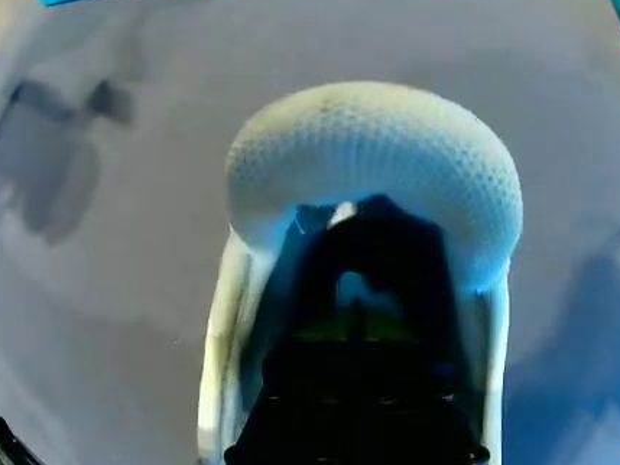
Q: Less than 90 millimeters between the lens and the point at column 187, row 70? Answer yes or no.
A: no
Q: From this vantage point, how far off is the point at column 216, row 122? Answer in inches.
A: around 6.3 inches
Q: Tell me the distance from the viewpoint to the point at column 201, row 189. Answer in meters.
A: around 0.155 meters
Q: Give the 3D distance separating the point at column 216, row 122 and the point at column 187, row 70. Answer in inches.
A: around 2.0 inches
